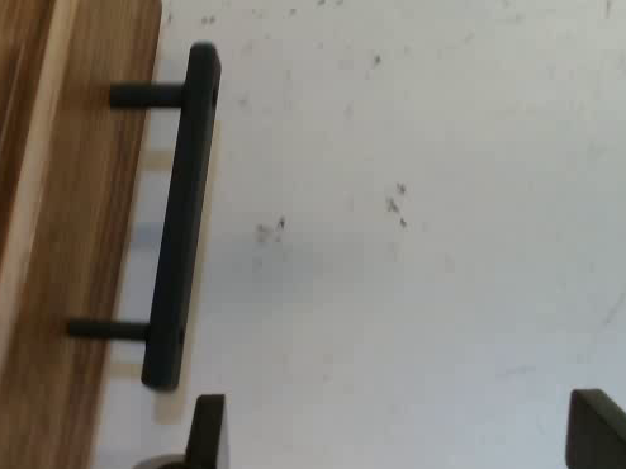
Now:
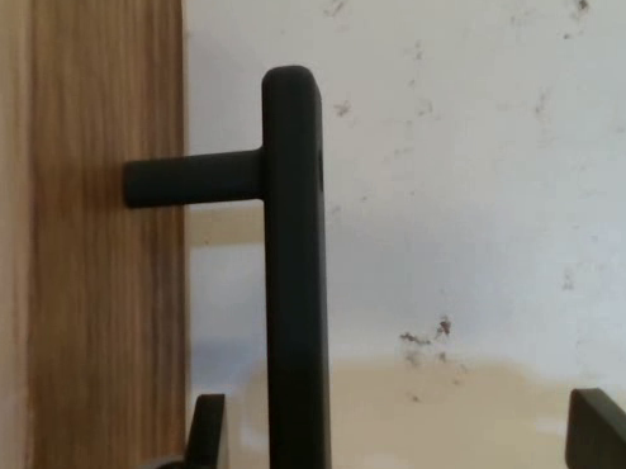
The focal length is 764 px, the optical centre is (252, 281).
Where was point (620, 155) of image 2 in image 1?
[387, 138]
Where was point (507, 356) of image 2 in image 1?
[313, 240]
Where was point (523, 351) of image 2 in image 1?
[322, 238]
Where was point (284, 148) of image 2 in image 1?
[196, 80]
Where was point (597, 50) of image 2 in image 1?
[382, 84]
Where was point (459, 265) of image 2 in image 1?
[294, 189]
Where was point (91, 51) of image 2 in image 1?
[106, 19]
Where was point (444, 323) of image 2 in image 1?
[281, 221]
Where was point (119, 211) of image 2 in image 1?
[105, 106]
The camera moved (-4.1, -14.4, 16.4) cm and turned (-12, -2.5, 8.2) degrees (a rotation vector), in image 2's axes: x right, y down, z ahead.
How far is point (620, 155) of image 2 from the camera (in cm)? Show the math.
Match in image 1: (387, 138)
Lens distortion: small
Corrected for the turn = (387, 138) rotated by (12, 2.5, -8.2) degrees = (396, -61)
Disparity in x = 396 − 620 = -224 px
Pixels from centre = 396 − 252 = 144 px
Depth = (focal length × move right − pixels from centre × move ahead) ÷ disparity = (764 × (-4.1) − 144 × 16.4) ÷ (-224) = (-3132.4 − 2361.6) ÷ (-224) = -5494 ÷ (-224) = 24.5 cm
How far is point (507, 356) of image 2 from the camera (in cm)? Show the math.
Match in image 1: (313, 240)
Lens distortion: small
Corrected for the turn = (313, 240) rotated by (12, 2.5, -8.2) degrees = (331, 64)
Disparity in y = 64 − 356 = -292 px
Pixels from centre = 64 − 281 = -217 px
Depth = (focal length × move down − pixels from centre × move ahead) ÷ disparity = (764 × (-14.4) − (-217) × 16.4) ÷ (-292) = (-11001.6 − (-3558.8)) ÷ (-292) = -7442.8 ÷ (-292) = 25.5 cm
